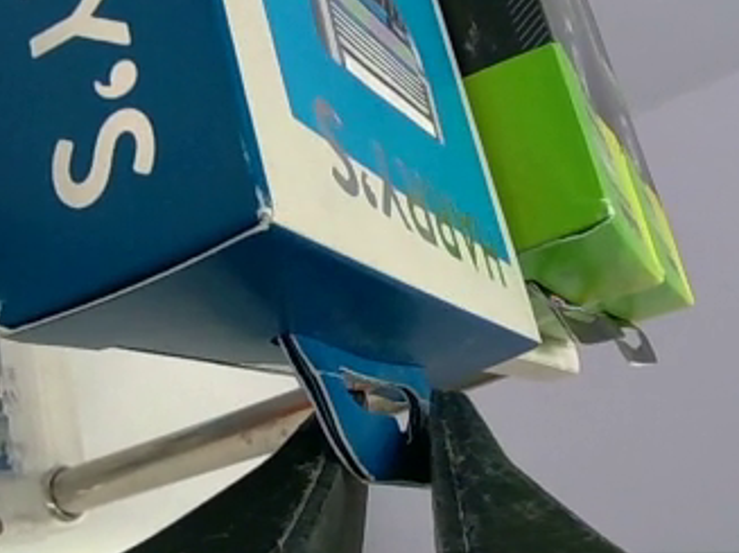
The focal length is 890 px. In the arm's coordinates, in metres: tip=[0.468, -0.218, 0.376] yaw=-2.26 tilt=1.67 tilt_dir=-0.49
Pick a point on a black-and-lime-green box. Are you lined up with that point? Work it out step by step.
Black-and-lime-green box: pixel (593, 238)
Where the gripper would land if lowered straight down: (396, 402)
Error right in the image ≈ 0.024 m
Error up in the image ≈ 0.057 m
Image right, in the arm's axes = (cos(yaw), sin(yaw)) = (cos(-2.26), sin(-2.26)) = (-0.636, -0.772)
Image up, in the arm's axes = (-sin(yaw), cos(yaw)) = (0.772, -0.636)
Move = error right · image right + error up · image up = 0.024 · (-0.636, -0.772) + 0.057 · (0.772, -0.636) = (0.029, -0.055) m
Target = tip + move = (0.468, -0.218) + (0.029, -0.055) = (0.497, -0.273) m
Length of the move = √(0.029² + (-0.055)²) = 0.062 m
Lined up (within 0.02 m)? 0.062 ≥ 0.02, so no
